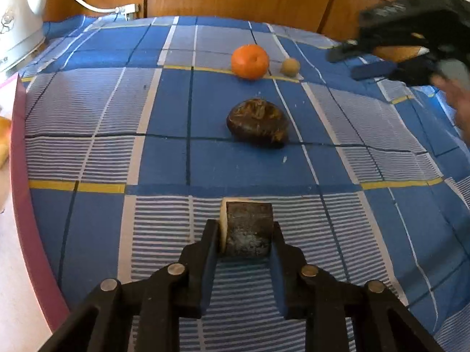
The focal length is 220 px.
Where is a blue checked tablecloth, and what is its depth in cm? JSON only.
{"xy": [156, 163], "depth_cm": 14.6}
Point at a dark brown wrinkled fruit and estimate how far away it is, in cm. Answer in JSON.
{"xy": [258, 122], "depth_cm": 16.1}
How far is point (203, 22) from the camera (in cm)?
32.4
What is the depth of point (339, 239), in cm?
13.7
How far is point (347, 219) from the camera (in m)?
0.149
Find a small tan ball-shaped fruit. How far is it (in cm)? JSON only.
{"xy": [290, 66], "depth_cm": 25.5}
